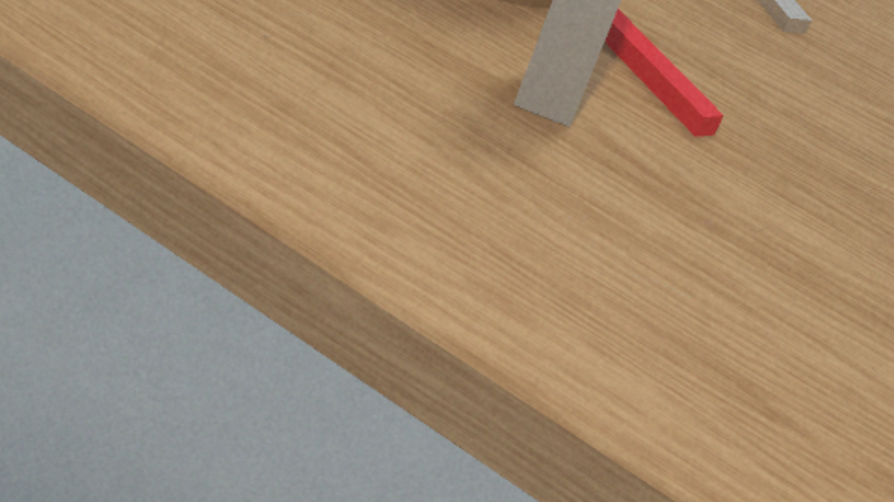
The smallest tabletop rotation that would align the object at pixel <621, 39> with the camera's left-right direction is 60°.
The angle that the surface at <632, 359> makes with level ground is 0°.
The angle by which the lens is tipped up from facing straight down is 53°.
